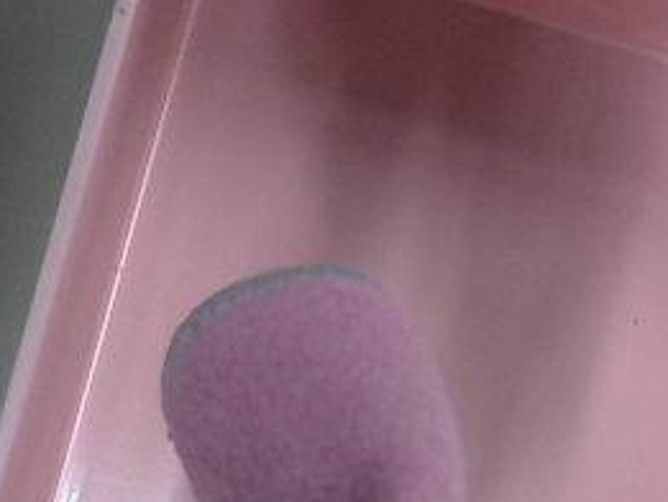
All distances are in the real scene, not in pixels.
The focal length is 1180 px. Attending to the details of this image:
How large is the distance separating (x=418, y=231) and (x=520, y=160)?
3.8 centimetres

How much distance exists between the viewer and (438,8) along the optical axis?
13.77 inches

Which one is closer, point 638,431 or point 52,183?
point 52,183

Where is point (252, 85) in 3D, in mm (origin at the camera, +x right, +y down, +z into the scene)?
(-24, -48, 345)

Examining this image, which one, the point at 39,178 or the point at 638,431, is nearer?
the point at 39,178

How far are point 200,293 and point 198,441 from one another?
0.17 meters

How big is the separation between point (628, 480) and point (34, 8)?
227 mm

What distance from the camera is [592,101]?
1.170ft

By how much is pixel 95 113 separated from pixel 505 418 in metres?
0.17

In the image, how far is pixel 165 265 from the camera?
34.6 centimetres

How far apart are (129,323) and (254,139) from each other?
6.5 centimetres

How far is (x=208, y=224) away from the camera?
34.7 centimetres

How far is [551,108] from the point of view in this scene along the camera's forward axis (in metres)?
0.36

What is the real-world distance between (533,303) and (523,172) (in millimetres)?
40

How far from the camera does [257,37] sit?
13.55 inches

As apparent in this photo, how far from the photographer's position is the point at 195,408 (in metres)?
0.18

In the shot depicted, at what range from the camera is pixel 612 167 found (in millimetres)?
359

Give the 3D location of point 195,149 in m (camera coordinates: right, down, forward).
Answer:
(-0.040, -0.030, 0.345)

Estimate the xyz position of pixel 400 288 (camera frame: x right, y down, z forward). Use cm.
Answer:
(2.0, 1.1, 35.4)

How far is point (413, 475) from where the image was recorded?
179mm
